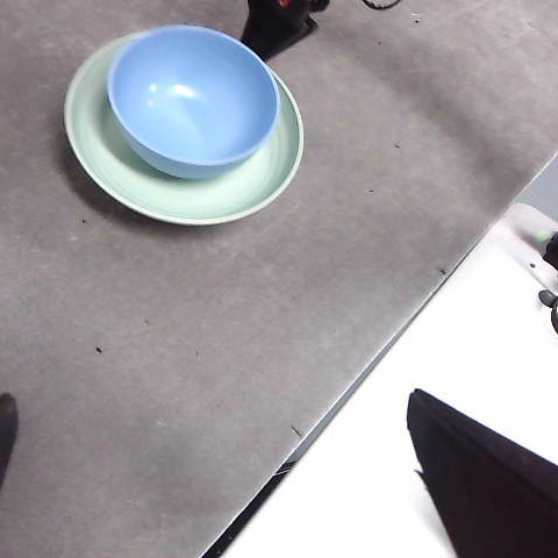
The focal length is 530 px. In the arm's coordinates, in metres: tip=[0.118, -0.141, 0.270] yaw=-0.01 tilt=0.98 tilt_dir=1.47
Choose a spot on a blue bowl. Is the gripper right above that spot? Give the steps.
Blue bowl: pixel (194, 98)
Where the gripper would land: below the picture
Gap right in the picture ≈ 0.007 m
Gap up in the picture ≈ 0.387 m
Picture right, in the arm's axes = (cos(yaw), sin(yaw)) = (cos(-0.01), sin(-0.01)) = (1.000, -0.010)
Picture up, in the arm's axes = (-sin(yaw), cos(yaw)) = (0.010, 1.000)
Move = gap right · picture right + gap up · picture up = 0.007 · (1.000, -0.010) + 0.387 · (0.010, 1.000) = (0.011, 0.387) m
New position = tip + move = (0.118, -0.141) + (0.011, 0.387) = (0.129, 0.246) m
Length of the move = √(0.011² + 0.387²) = 0.387 m
Lined up (within 0.02 m)? 0.387 ≥ 0.02, so no
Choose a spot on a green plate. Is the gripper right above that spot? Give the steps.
Green plate: pixel (241, 192)
Where the gripper would land: below the picture
Gap right in the picture ≈ 0.055 m
Gap up in the picture ≈ 0.301 m
Picture right, in the arm's axes = (cos(yaw), sin(yaw)) = (cos(-0.01), sin(-0.01)) = (1.000, -0.010)
Picture up, in the arm's axes = (-sin(yaw), cos(yaw)) = (0.010, 1.000)
Move = gap right · picture right + gap up · picture up = 0.055 · (1.000, -0.010) + 0.301 · (0.010, 1.000) = (0.058, 0.300) m
New position = tip + move = (0.118, -0.141) + (0.058, 0.300) = (0.176, 0.159) m
Length of the move = √(0.058² + 0.300²) = 0.306 m
Lined up (within 0.02 m)? 0.306 ≥ 0.02, so no
